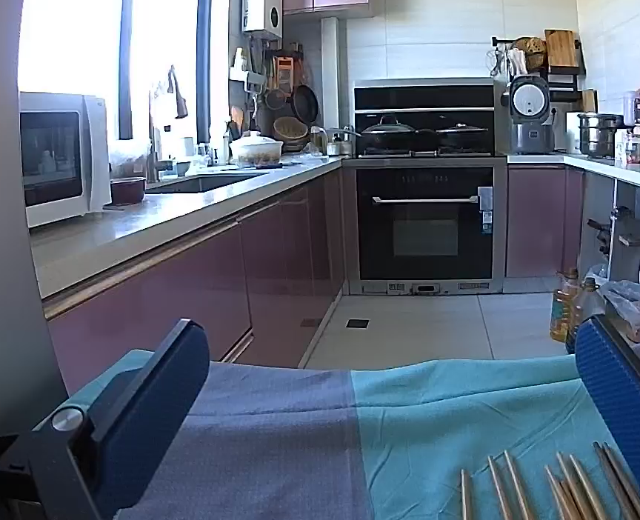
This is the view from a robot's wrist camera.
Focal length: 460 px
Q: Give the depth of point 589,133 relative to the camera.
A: 6.1 feet
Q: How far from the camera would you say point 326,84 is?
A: 9.0 feet
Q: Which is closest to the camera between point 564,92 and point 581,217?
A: point 581,217
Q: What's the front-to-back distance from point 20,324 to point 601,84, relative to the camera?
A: 5.8 feet
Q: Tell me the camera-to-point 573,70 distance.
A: 7.8 feet
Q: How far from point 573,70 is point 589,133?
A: 2.8 feet
